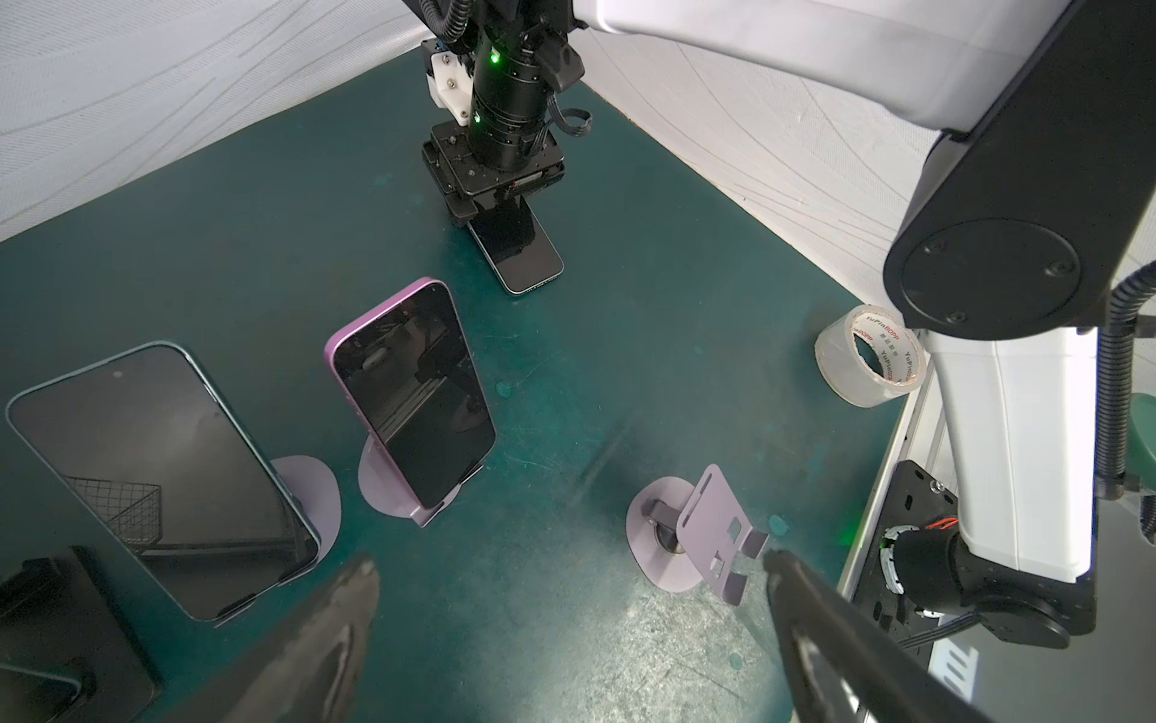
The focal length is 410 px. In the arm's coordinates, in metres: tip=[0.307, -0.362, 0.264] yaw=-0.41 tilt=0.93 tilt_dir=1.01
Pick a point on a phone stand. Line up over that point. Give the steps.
Phone stand: pixel (688, 525)
Going straight down, the gripper lands at: (502, 565)
Offset right in the picture: about 0.116 m
Offset up in the picture: about 0.022 m
Picture right, in the arm's axes = (cos(yaw), sin(yaw)) = (cos(-0.41), sin(-0.41)) = (0.917, -0.399)
Picture up, in the arm's axes = (-sin(yaw), cos(yaw)) = (0.399, 0.917)
Move = offset right * picture right + offset up * picture up = 0.116 * (0.917, -0.399) + 0.022 * (0.399, 0.917) = (0.115, -0.026) m
New position = tip + move = (0.307, -0.362) + (0.115, -0.026) = (0.422, -0.388) m
Length of the move = sqrt(0.115^2 + (-0.026)^2) = 0.118 m
Lined up before moving (within 0.02 m)? 0.118 >= 0.02, so no
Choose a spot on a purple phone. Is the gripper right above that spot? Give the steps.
Purple phone: pixel (399, 357)
Going straight down, the gripper lands at: (502, 565)
Offset right in the picture: about -0.068 m
Offset up in the picture: about 0.097 m
Picture right, in the arm's axes = (cos(yaw), sin(yaw)) = (cos(-0.41), sin(-0.41)) = (0.917, -0.399)
Picture up, in the arm's axes = (-sin(yaw), cos(yaw)) = (0.399, 0.917)
Move = offset right * picture right + offset up * picture up = -0.068 * (0.917, -0.399) + 0.097 * (0.399, 0.917) = (-0.024, 0.116) m
New position = tip + move = (0.307, -0.362) + (-0.024, 0.116) = (0.283, -0.246) m
Length of the move = sqrt((-0.024)^2 + 0.116^2) = 0.118 m
Lined up (within 0.02 m)? 0.118 >= 0.02, so no
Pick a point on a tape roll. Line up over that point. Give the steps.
Tape roll: pixel (864, 385)
Going straight down, the gripper lands at: (502, 565)
Offset right in the picture: about 0.359 m
Offset up in the picture: about 0.150 m
Picture right, in the arm's axes = (cos(yaw), sin(yaw)) = (cos(-0.41), sin(-0.41)) = (0.917, -0.399)
Picture up, in the arm's axes = (-sin(yaw), cos(yaw)) = (0.399, 0.917)
Move = offset right * picture right + offset up * picture up = 0.359 * (0.917, -0.399) + 0.150 * (0.399, 0.917) = (0.389, -0.006) m
New position = tip + move = (0.307, -0.362) + (0.389, -0.006) = (0.696, -0.368) m
Length of the move = sqrt(0.389^2 + (-0.006)^2) = 0.389 m
Lined up before moving (within 0.02 m)? 0.389 >= 0.02, so no
